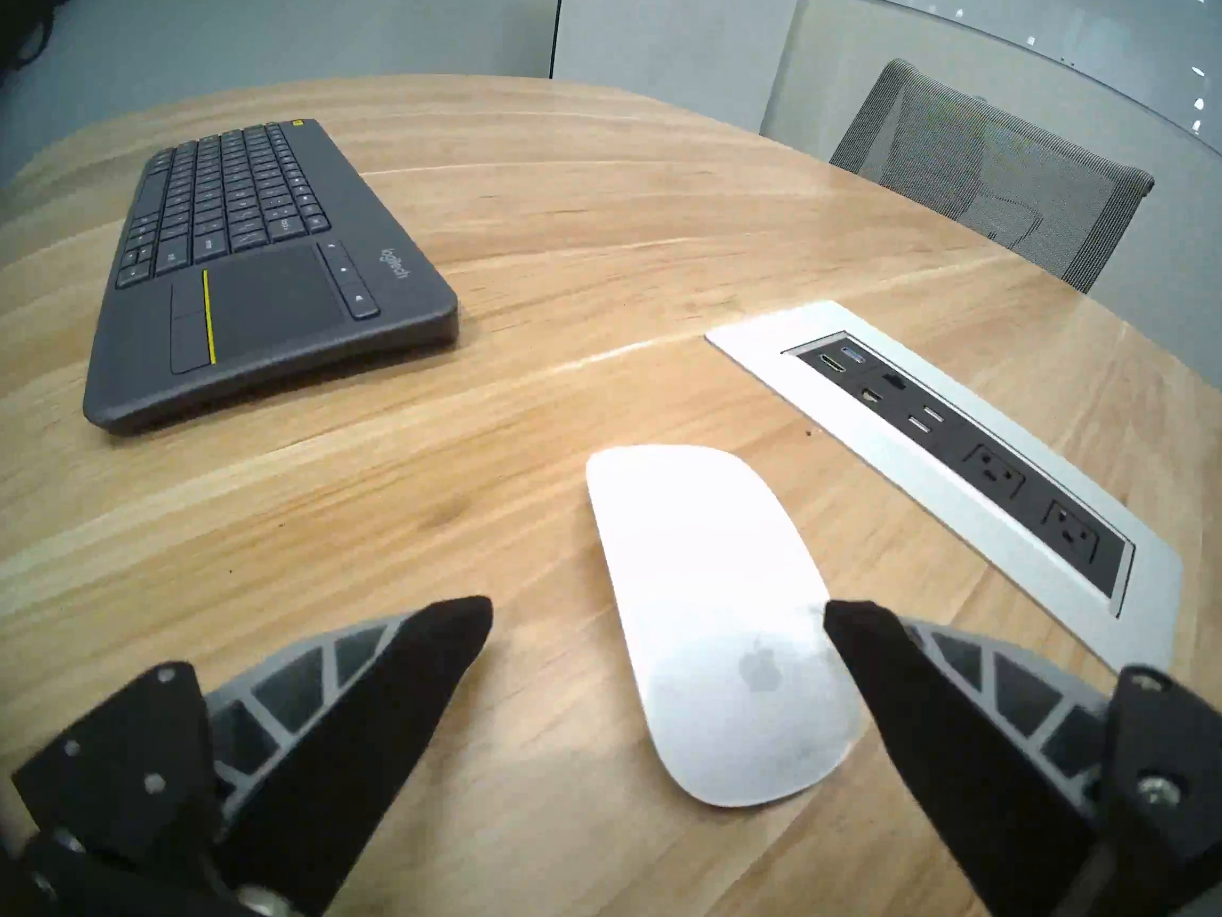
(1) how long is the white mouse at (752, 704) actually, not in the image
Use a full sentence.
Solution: The actual length of the white mouse at (752, 704) is close to 10.8 centimeters.
